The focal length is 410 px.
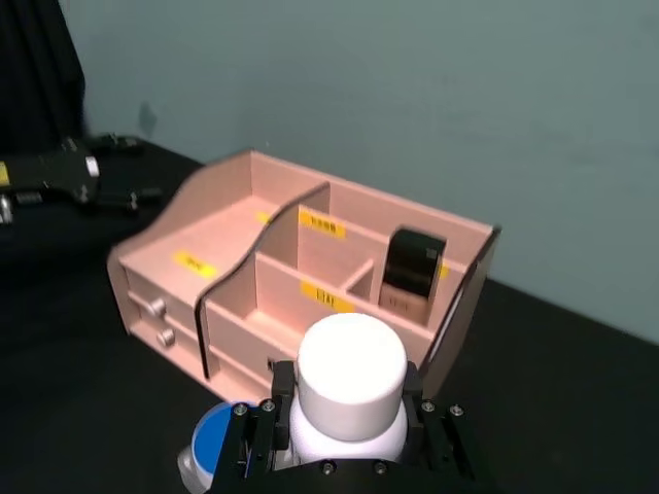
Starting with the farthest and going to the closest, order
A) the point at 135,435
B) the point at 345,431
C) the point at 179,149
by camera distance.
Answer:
1. the point at 179,149
2. the point at 135,435
3. the point at 345,431

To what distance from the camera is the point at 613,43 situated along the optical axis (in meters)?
0.364

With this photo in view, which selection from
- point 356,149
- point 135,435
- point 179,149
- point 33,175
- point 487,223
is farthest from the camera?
point 179,149

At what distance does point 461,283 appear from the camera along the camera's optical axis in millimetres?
273

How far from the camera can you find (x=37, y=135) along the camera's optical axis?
2.966 feet

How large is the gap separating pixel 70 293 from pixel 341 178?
1.241 ft

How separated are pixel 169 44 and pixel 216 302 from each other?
587 mm

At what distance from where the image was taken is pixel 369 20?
0.484m

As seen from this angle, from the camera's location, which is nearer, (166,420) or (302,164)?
(166,420)

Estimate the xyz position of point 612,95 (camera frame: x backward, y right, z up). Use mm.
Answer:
(-379, 270, 144)

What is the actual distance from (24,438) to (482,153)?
1.674 ft

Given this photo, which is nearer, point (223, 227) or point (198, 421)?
point (198, 421)

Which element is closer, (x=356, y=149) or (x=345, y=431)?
(x=345, y=431)

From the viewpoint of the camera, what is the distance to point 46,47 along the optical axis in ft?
2.799

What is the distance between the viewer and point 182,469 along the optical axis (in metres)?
0.258

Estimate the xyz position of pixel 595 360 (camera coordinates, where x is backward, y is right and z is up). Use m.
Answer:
(-0.399, 0.267, -0.113)

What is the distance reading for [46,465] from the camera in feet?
0.940

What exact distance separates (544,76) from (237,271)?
1.170ft

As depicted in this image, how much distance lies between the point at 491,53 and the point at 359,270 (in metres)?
0.280

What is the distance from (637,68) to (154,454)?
0.517m

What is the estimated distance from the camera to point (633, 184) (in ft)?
1.308

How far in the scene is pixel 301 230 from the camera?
14.92 inches

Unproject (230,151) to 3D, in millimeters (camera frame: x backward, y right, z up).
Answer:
(-731, -175, 172)
